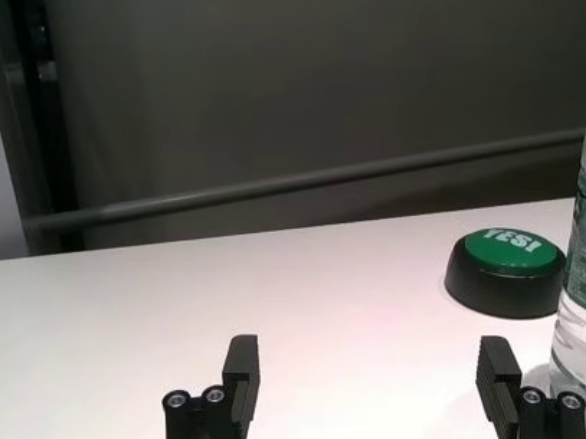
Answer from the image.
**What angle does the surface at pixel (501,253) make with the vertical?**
~75 degrees

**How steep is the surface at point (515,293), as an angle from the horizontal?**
~82 degrees

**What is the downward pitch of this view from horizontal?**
~23 degrees

